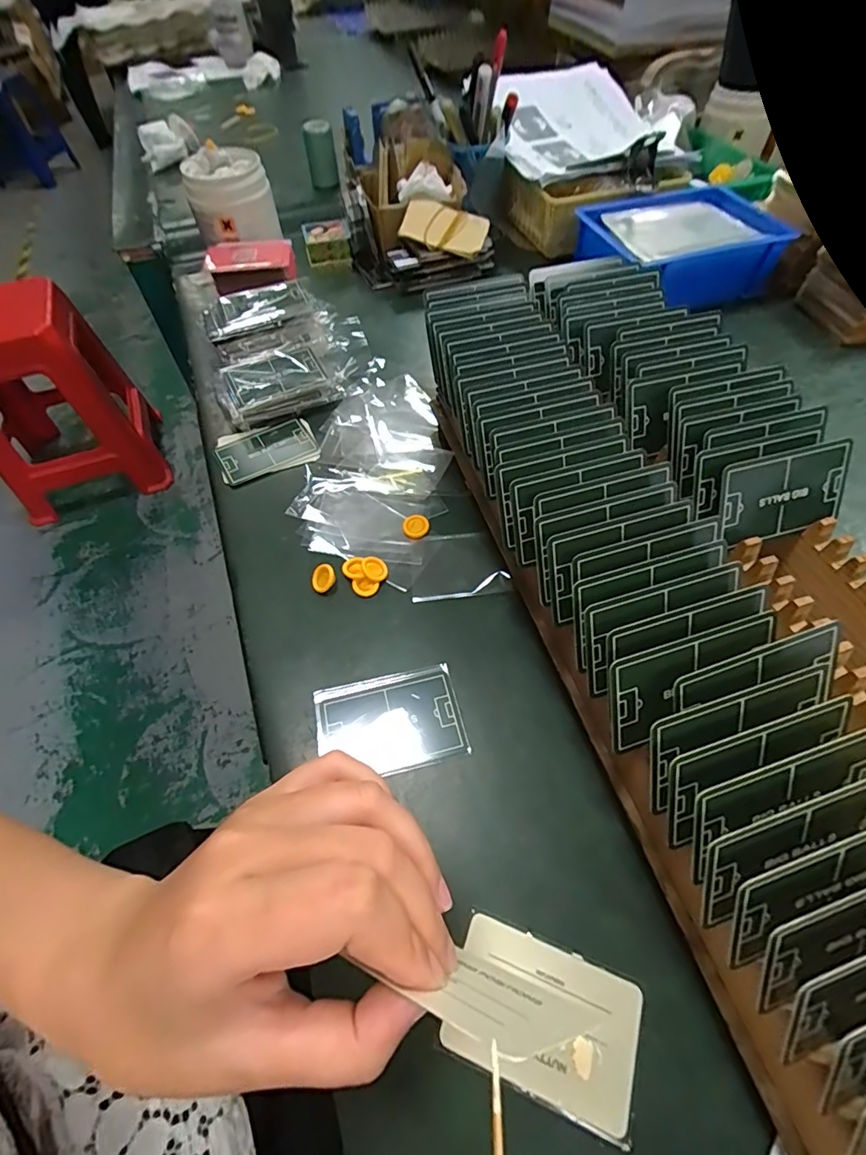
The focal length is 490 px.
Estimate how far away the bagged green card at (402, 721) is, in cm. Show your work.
Endpoints: (317, 744), (460, 711)
Actual size ≈ 9.1 cm
Size in the image = √((460 − 317)² + (744 − 711)²) = 147 px
Distance = focal length × actual size / size in the image = 490 × 9.1 / 147 = 30.3 cm
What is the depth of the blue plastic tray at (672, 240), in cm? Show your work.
Endpoints: (583, 206), (760, 296)
Actual size ≈ 22.9 cm
Size in the image = √((760 − 583)² + (296 − 206)²) = 199 px
Distance = focal length × actual size / size in the image = 490 × 22.9 / 199 = 56.4 cm
